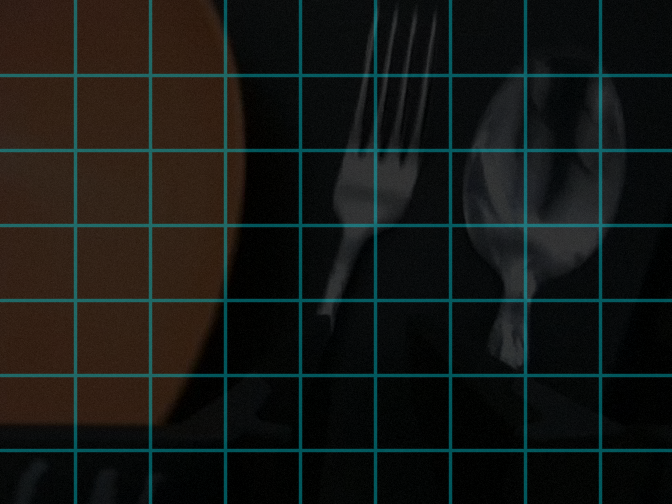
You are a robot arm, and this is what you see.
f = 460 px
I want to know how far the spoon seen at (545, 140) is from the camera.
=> 13.9 cm
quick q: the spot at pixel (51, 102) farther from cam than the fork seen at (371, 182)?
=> Yes
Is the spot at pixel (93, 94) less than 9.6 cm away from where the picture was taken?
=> No
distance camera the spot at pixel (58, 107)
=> 18.3 cm
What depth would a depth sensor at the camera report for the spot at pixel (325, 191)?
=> 15.6 cm
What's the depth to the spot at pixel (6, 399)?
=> 15.9 cm
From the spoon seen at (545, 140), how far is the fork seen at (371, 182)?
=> 5.4 cm
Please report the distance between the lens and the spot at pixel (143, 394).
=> 13.8 cm
